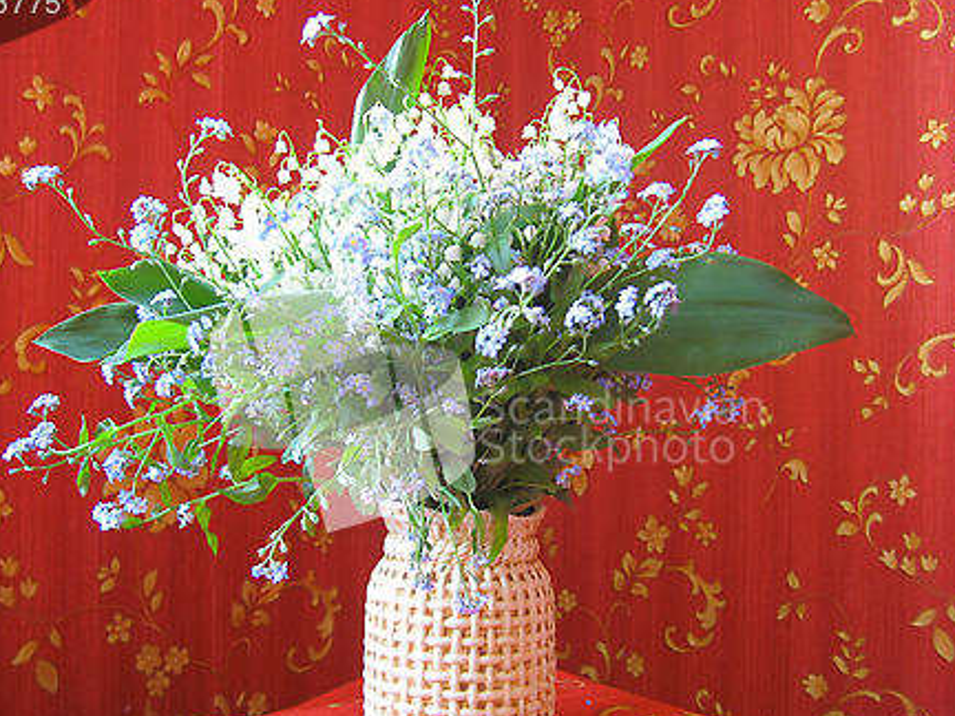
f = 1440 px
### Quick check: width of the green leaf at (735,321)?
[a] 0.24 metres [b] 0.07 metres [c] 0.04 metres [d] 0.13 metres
[b] 0.07 metres

